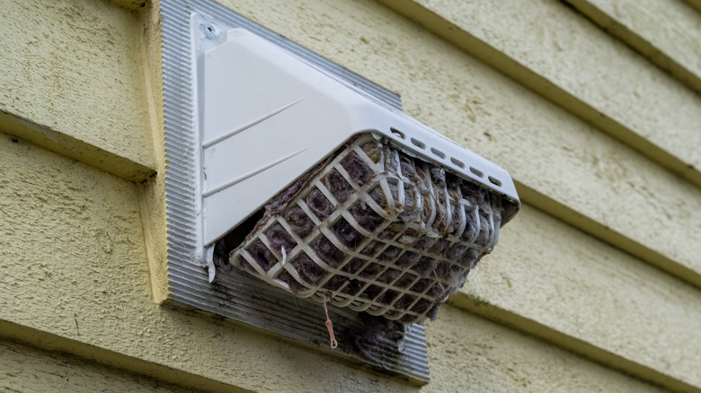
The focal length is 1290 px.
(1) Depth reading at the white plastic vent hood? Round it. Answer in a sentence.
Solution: The white plastic vent hood sits about 28 in away.
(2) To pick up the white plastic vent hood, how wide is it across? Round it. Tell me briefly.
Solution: Approximately 7 in.
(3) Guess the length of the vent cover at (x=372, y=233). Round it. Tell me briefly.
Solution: Looks like 6 in.
